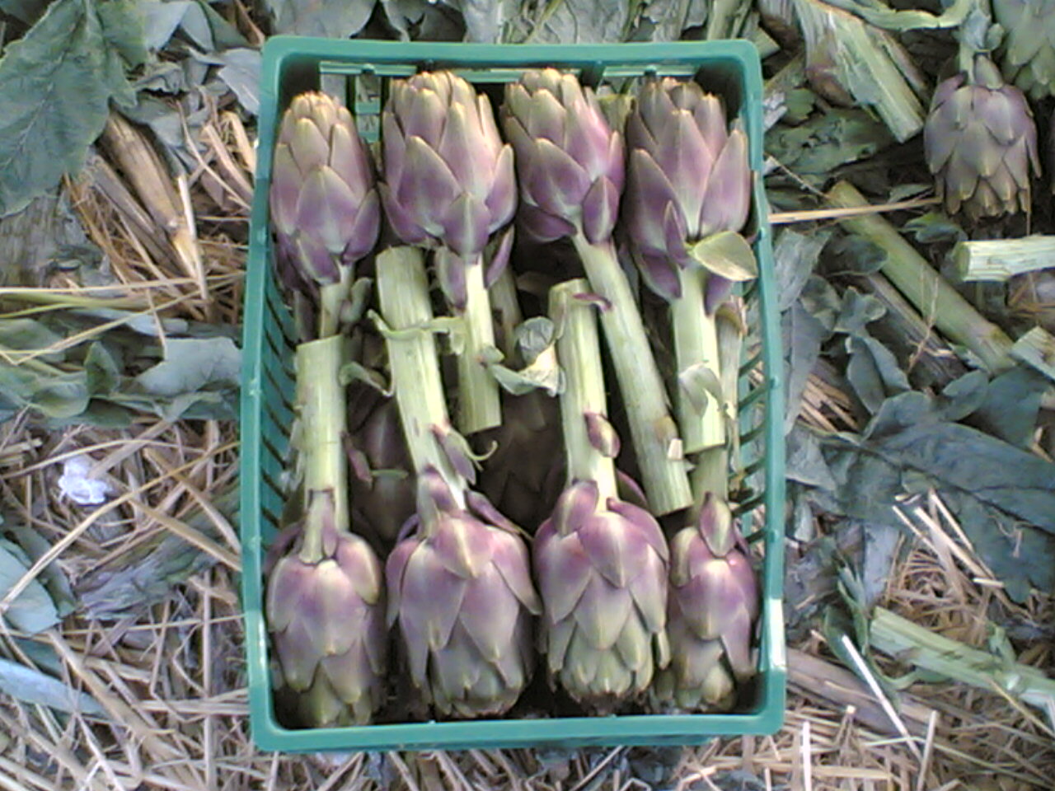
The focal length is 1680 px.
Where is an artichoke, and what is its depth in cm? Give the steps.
Location: (452, 535)
Edges: (395, 250), (483, 715)
Apparent span = √((483 − 395)² + (715 − 250)²) = 473 px
True span ≈ 25.6 cm
Depth = focal length × true span ÷ apparent span = 1680 × 25.6 ÷ 473 = 90.9 cm
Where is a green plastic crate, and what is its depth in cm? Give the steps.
Location: (278, 380)
Edges: (462, 48), (536, 744)
Apparent span = √((536 − 462)² + (744 − 48)²) = 700 px
True span ≈ 40.9 cm
Depth = focal length × true span ÷ apparent span = 1680 × 40.9 ÷ 700 = 98.2 cm
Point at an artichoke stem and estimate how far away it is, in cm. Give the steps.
Location: (637, 382)
Edges: (580, 232), (675, 508)
Apparent span = √((675 − 580)² + (508 − 232)²) = 292 px
True span ≈ 16.5 cm
Depth = focal length × true span ÷ apparent span = 1680 × 16.5 ÷ 292 = 94.9 cm
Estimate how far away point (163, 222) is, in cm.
113.6
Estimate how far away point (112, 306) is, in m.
1.113
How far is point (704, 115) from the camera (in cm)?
95.4
